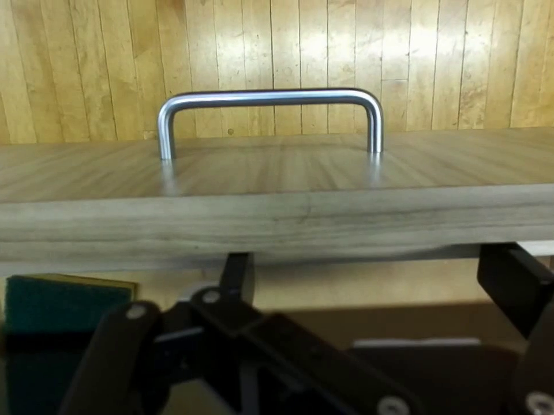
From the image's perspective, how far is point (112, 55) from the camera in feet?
2.762

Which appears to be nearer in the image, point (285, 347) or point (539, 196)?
point (285, 347)

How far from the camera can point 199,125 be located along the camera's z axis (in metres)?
0.881

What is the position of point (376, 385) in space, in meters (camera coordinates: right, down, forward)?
(0.018, 0.032, 0.075)

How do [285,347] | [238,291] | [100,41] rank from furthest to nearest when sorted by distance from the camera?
1. [100,41]
2. [238,291]
3. [285,347]

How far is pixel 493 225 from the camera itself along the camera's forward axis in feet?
0.466

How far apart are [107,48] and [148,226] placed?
0.818 metres

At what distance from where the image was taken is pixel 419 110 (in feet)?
2.902

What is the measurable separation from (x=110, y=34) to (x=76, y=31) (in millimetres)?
65

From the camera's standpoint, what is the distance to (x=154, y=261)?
0.145 metres

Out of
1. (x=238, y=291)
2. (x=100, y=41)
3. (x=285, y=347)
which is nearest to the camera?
(x=285, y=347)

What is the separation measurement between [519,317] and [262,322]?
0.291 feet

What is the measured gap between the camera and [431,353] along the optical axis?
95 millimetres

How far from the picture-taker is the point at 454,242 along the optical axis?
0.143 m

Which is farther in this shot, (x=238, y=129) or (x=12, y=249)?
(x=238, y=129)

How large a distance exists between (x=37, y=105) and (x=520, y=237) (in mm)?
941

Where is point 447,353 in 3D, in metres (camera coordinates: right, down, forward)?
(0.039, 0.033, 0.095)

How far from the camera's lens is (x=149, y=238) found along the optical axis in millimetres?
143

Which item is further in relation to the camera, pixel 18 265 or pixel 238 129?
pixel 238 129

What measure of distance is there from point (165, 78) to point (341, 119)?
1.200 ft

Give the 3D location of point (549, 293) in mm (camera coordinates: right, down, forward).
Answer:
(80, 25, 122)

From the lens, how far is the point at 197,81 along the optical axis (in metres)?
0.857

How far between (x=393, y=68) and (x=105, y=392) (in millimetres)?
885
